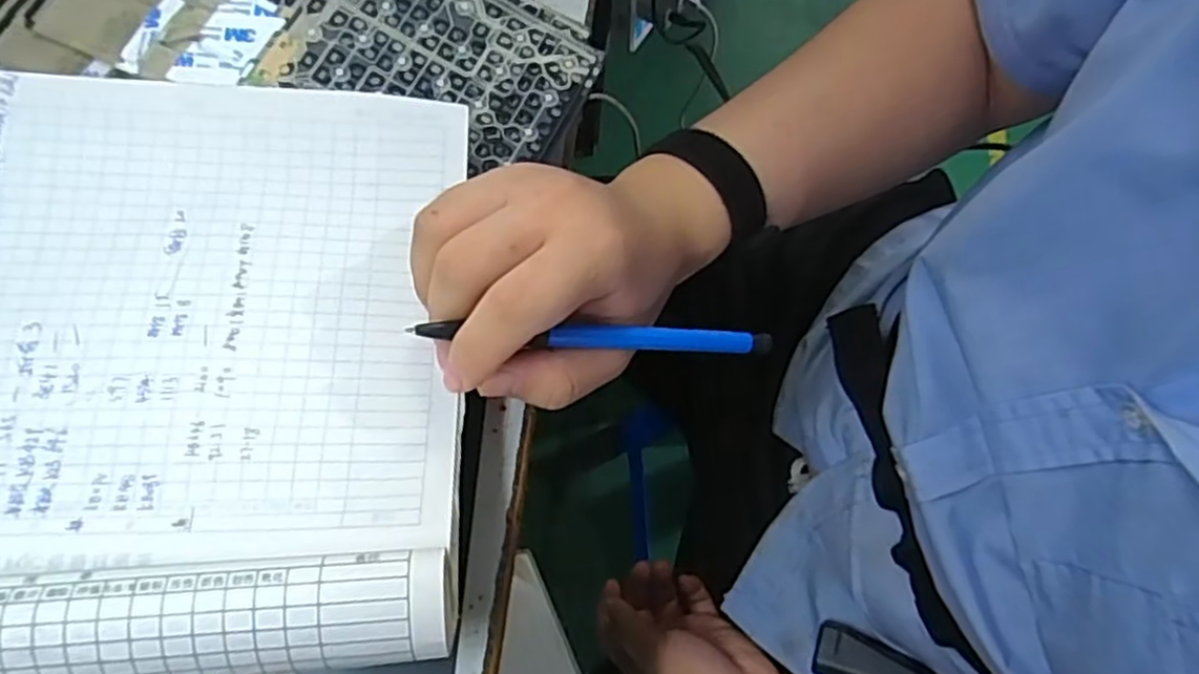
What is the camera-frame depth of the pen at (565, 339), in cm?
27.5
